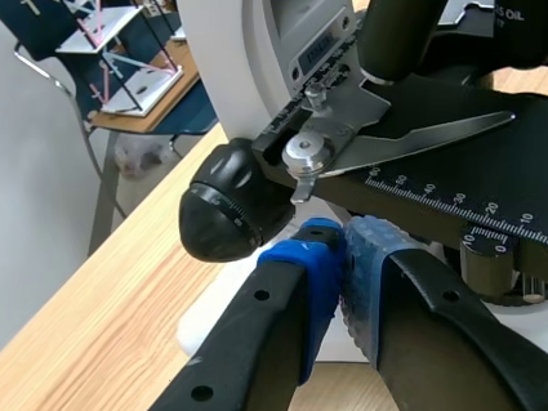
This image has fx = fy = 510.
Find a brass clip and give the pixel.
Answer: not in view
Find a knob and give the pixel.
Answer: <223, 201>
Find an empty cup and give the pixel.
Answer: no empty cup in view
